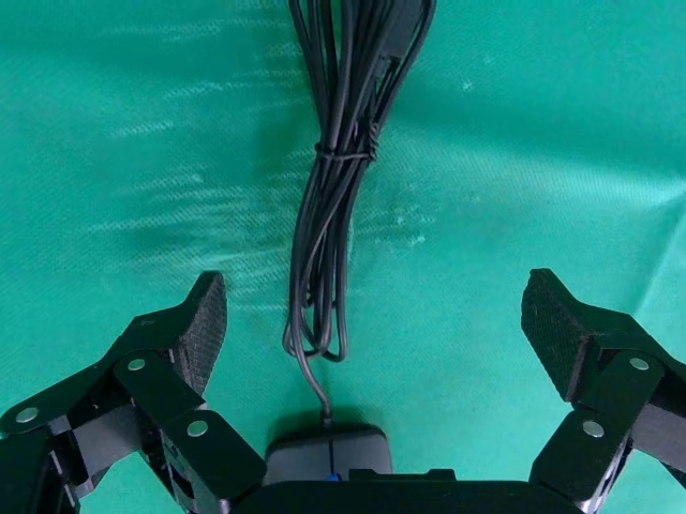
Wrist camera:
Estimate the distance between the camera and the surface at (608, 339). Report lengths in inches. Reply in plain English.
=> Depth: 4.3 in.
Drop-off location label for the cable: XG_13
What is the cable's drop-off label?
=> The cable's drop-off label is XG_13.
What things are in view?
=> A tied cable, a small device with rounded corners attached to it, a cloth surface and the gripper's two fingers are in view.
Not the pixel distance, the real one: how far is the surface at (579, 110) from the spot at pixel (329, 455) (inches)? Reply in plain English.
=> 6.6 in or so.
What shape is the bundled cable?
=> Long, narrow loops
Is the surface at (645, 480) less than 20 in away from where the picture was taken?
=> Yes
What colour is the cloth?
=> The cloth is green.
